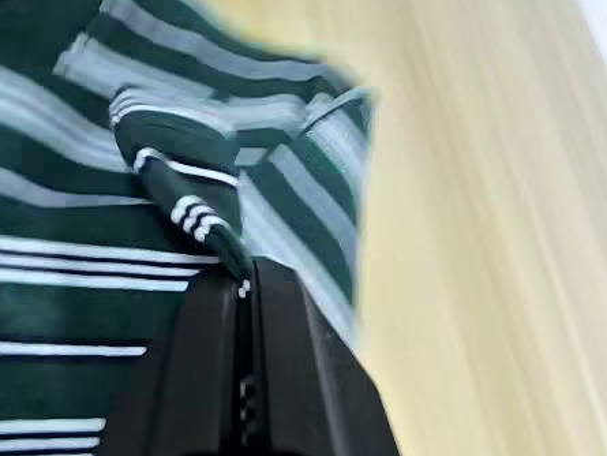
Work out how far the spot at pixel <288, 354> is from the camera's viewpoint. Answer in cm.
6.5 centimeters

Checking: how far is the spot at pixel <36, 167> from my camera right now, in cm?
11.3 centimeters

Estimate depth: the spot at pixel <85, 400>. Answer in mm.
106 millimeters

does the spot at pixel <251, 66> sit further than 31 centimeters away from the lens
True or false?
false

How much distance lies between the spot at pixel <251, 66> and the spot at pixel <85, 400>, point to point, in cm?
13.9 centimeters

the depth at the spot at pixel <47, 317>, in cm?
10.7 centimeters

